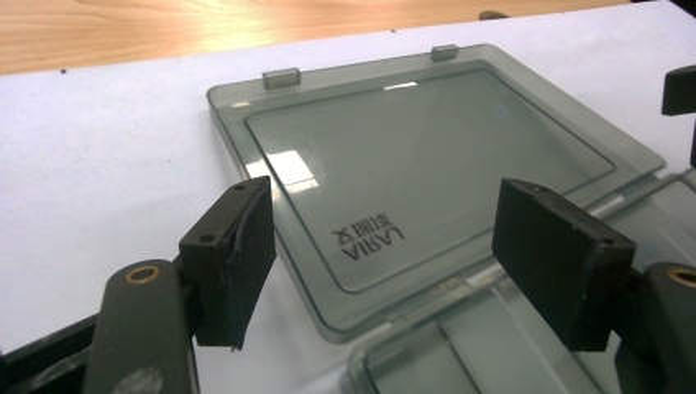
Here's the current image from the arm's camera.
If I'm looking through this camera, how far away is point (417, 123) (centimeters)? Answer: 20.9
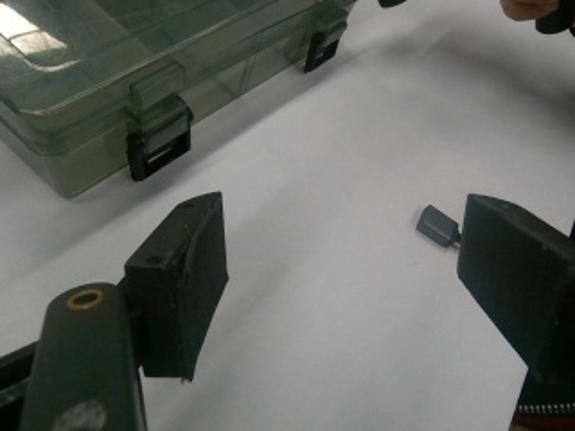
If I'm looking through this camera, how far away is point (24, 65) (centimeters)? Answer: 12.4
